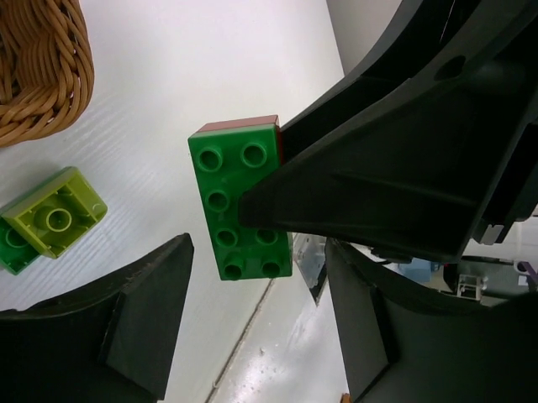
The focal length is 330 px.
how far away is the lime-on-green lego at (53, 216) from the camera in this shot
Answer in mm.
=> 188
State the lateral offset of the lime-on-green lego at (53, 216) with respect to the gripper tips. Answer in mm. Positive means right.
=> -119
